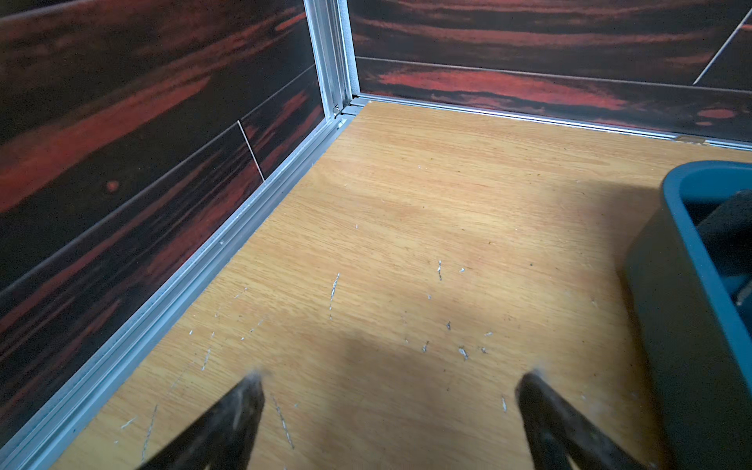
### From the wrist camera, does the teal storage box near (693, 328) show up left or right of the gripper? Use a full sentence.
The teal storage box near (693, 328) is positioned to the gripper's right.

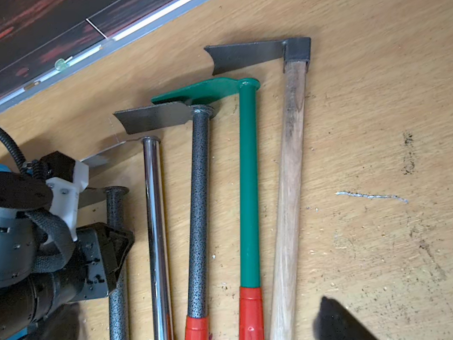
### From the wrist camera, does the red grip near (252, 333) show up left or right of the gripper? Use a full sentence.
The red grip near (252, 333) is positioned to the gripper's right.

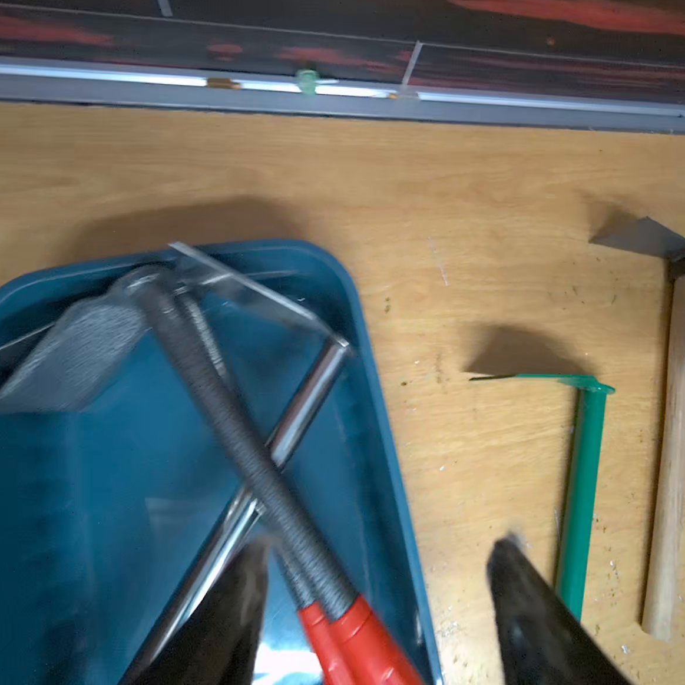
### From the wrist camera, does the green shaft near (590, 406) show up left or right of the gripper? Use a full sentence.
The green shaft near (590, 406) is positioned to the gripper's right.

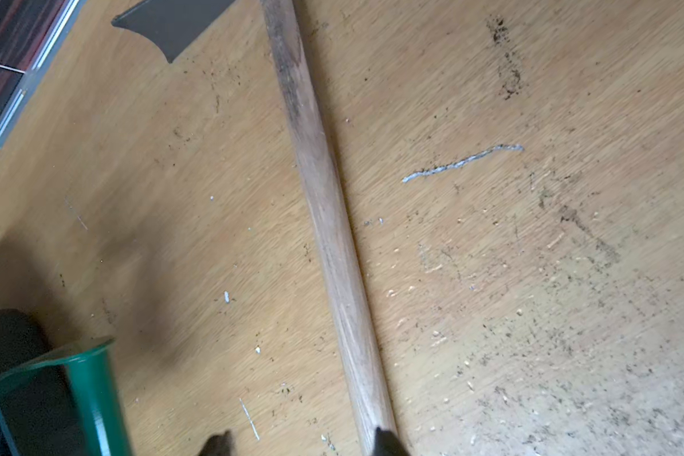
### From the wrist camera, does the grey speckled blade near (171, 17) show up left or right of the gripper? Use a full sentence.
The grey speckled blade near (171, 17) is positioned to the gripper's left.

